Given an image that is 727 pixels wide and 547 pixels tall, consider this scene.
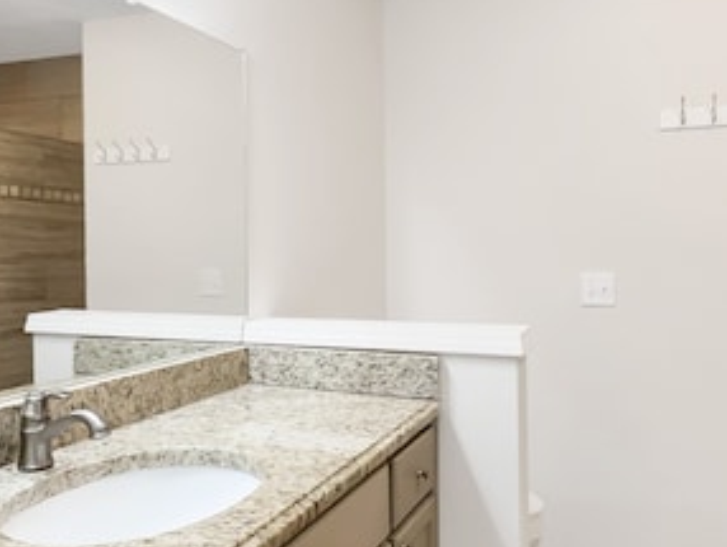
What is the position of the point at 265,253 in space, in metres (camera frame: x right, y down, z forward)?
(-0.29, -0.06, 2.05)

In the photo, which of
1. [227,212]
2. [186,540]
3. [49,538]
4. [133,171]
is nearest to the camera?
[186,540]

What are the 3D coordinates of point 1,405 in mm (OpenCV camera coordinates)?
(-630, 231, 1218)

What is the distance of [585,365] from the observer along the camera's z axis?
8.39 feet

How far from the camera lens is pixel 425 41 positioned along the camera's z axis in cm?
281

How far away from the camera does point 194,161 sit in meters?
1.78

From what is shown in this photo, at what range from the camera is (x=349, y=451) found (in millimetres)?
1248

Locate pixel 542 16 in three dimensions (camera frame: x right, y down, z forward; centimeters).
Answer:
(71, -101, 260)

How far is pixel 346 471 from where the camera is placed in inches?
45.7

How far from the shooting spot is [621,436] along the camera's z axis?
2.50 metres

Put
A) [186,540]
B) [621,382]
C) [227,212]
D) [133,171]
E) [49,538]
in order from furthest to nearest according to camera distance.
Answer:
[621,382], [227,212], [133,171], [49,538], [186,540]

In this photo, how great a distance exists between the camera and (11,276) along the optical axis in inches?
51.5

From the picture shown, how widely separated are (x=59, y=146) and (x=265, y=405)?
72 cm

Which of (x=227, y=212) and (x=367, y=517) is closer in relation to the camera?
(x=367, y=517)

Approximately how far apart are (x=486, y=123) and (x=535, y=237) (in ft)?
1.67

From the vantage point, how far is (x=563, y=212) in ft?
8.51

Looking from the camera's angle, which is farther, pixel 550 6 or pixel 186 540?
pixel 550 6

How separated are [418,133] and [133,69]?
58.7 inches

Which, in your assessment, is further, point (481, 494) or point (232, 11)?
point (232, 11)

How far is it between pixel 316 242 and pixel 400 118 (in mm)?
837

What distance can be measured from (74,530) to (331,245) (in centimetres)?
145

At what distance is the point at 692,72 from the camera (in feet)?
7.77

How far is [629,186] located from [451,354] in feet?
4.25
